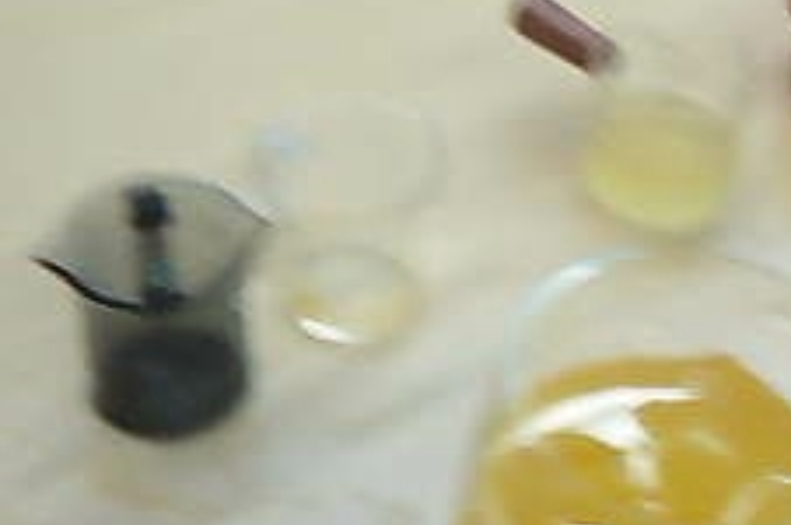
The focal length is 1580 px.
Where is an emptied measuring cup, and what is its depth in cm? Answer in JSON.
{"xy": [159, 250], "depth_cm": 50.6}
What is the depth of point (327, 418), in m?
0.51
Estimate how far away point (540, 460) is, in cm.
27.9
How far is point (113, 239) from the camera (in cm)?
49.9
